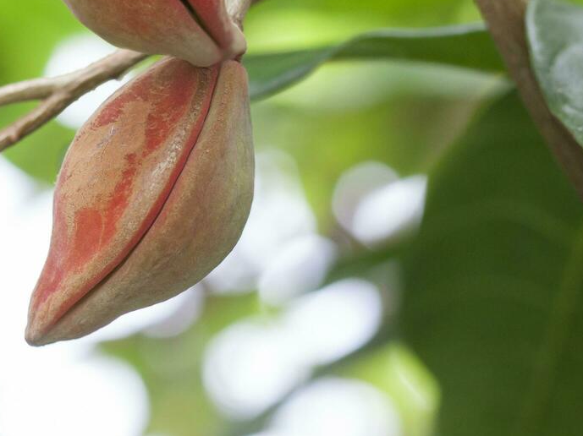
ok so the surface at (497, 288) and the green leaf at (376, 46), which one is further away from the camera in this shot The surface at (497, 288)
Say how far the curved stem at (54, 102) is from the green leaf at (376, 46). Around 11.9cm
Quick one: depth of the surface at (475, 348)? Around 51.8cm
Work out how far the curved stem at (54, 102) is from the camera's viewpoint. Around 32.1cm
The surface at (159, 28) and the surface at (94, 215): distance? Around 3.6cm
